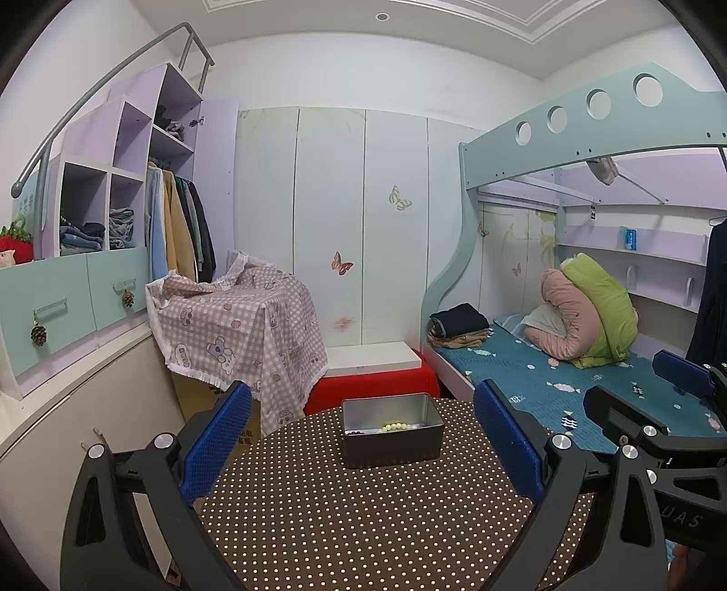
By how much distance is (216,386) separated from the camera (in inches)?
32.61

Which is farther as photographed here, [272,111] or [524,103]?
[524,103]

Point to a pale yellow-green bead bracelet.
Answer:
(400, 426)

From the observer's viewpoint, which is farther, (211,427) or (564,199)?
(564,199)

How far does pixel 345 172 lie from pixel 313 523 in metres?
1.617

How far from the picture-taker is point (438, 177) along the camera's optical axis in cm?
159.5

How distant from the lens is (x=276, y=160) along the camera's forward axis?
4.637ft

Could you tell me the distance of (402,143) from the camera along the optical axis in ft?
4.972

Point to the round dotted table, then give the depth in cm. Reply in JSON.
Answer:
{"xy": [364, 518], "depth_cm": 26.9}

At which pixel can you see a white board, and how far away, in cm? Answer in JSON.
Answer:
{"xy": [372, 358], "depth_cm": 153.0}

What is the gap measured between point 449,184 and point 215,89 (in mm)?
1648

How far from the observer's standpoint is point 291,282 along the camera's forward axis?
1.326 metres

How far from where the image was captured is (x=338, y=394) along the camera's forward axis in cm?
136.6

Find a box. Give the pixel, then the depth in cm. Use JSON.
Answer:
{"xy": [191, 395], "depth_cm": 87.9}

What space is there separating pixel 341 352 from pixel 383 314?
1.122 feet

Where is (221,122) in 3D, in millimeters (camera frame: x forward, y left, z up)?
(1217, 817, 1048)

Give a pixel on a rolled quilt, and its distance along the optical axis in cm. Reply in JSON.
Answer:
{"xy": [591, 313], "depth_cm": 111.6}

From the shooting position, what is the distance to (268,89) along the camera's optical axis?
1288mm

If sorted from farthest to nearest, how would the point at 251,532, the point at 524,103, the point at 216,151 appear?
the point at 524,103 → the point at 216,151 → the point at 251,532

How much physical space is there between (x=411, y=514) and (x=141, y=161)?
1.355 meters

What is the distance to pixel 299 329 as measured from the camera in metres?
1.219

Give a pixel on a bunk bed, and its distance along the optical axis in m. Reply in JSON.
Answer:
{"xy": [568, 377], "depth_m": 1.067}

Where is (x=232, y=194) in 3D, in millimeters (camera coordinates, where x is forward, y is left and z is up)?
(1368, 732, 614)
